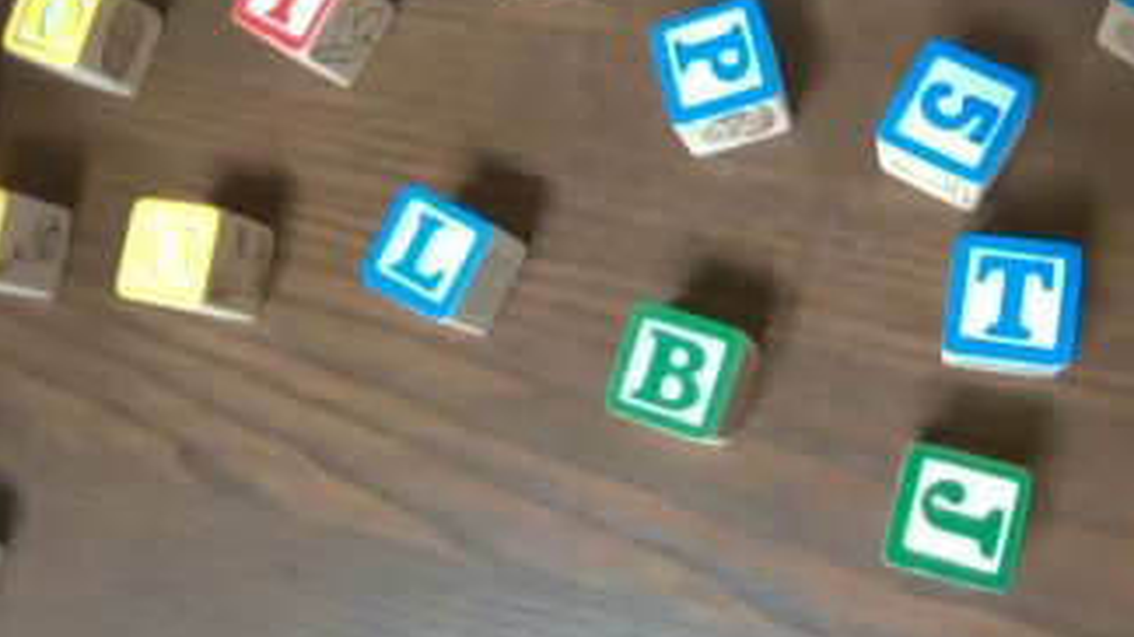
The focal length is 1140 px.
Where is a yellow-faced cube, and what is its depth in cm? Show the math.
Pixel: (197, 253)
Opposite edges: (185, 310), (206, 207)
Size in pixels = sqrt((206 - 185)^2 + (310 - 207)^2) = 105 px
Real size ≈ 3.0 cm
Distance from the camera = focal length * real size / size in pixels = 1140 * 3.0 / 105 = 32.6 cm
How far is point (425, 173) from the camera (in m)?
0.348
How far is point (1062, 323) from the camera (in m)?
0.270
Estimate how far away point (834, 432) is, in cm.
31.0
